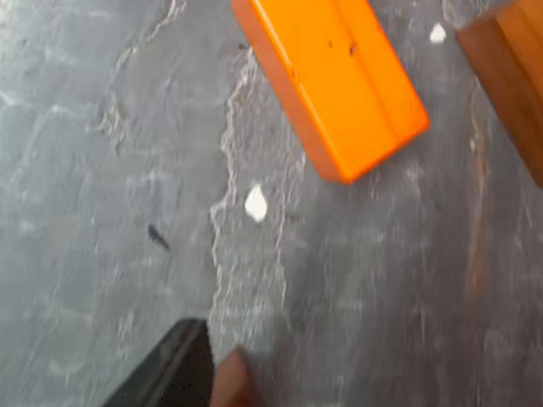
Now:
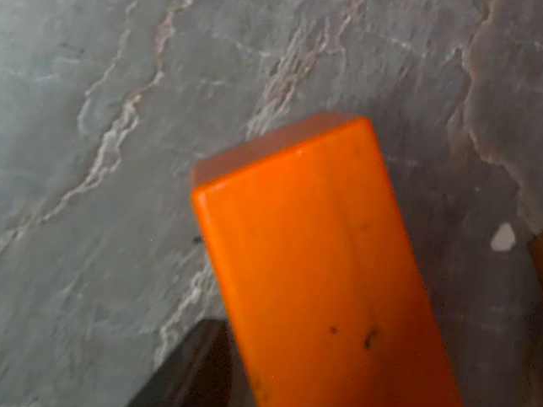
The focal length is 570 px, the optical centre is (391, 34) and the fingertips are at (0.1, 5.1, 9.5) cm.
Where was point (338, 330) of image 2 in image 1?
[333, 44]
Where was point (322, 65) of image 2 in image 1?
out of view
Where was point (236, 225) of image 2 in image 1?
out of view
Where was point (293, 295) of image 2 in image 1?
[303, 25]
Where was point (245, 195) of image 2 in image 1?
out of view
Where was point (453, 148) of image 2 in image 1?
out of view
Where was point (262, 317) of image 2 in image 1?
[287, 35]
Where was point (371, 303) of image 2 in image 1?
[350, 29]
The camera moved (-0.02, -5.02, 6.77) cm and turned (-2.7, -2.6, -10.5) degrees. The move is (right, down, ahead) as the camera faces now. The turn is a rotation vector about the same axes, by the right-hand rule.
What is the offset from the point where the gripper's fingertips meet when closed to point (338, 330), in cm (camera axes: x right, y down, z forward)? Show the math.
Match in image 1: (333, 44)
Lens distortion: small
Corrected for the turn = (333, 44) rotated by (2.7, 2.6, 10.5) degrees = (360, 9)
Disparity in y = 9 - 330 = -321 px
Pixels from centre = 9 - 34 = -25 px
Depth = (focal length * move down - pixels from centre * move ahead) / disparity = (570 * (-5.02) - (-25) * 6.77) / (-321) = (-2861.4 - (-169.25)) / (-321) = -2692.15 / (-321) = 8.4 cm
Right of the camera ≈ -0.8 cm
Down from the camera ≈ 4.1 cm
Offset = (right, down, depth) - fingertips = (-0.8, 4.1, 8.4) - (0.1, 5.1, 9.5) = (-0.9, -1.0, -1.1) cm
Between the fingers? maybe
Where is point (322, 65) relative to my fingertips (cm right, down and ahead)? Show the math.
Match in image 1: out of view, so can't triangulate
Estimated depth ≈ 12.2 cm
Right of the camera = (x - centre x) * depth / focal length = (322 - 391) * 12.2 / 570 = -1.5 cm
Down from the camera = (y - centre y) * depth / focal length = (65 - 34) * 12.2 / 570 = 0.7 cm
Offset = (right, down, depth) - fingertips = (-1.5, 0.7, 12.2) - (0.1, 5.1, 9.5) = (-1.6, -4.4, 2.7) cm
Between the fingers? no
